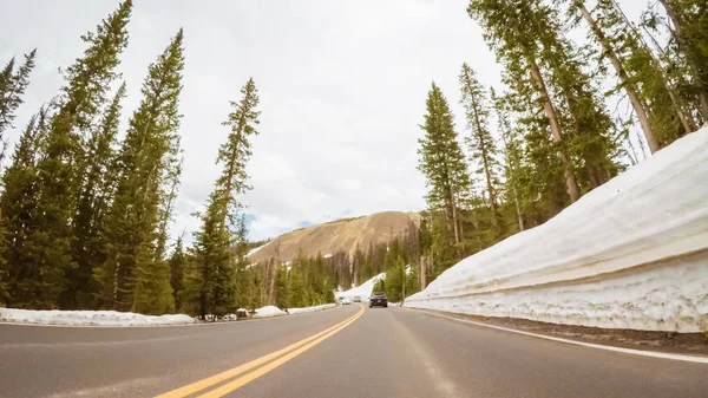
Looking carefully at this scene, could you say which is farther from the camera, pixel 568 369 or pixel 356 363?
pixel 356 363

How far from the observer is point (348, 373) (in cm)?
340

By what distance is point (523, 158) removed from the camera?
18.7 m

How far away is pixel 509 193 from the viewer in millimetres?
29750

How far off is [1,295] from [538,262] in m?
21.4

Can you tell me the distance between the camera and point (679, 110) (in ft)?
36.2

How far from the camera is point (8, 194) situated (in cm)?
1673

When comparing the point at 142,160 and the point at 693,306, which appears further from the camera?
the point at 142,160

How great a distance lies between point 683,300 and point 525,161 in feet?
48.8

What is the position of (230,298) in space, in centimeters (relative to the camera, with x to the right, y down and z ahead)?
(-645, 518, 1816)

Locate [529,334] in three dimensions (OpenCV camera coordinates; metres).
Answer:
(3.19, 2.47, 6.33)

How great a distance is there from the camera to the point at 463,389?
8.82 ft

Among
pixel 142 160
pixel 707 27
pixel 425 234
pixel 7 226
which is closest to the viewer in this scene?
pixel 707 27

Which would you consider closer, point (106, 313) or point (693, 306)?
point (693, 306)

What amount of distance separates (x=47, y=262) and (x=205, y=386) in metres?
20.8

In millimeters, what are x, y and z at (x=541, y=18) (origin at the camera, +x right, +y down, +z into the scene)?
(8628, -8329, 16016)

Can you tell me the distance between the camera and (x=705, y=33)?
9016mm

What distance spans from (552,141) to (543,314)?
11.0 metres

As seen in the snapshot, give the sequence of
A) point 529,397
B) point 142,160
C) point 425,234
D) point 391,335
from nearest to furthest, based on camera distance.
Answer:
point 529,397
point 391,335
point 142,160
point 425,234

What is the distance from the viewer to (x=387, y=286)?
7862cm

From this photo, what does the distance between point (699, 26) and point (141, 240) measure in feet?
85.7

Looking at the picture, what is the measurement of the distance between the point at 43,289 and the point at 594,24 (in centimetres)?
2794

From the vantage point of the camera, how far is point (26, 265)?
16984mm
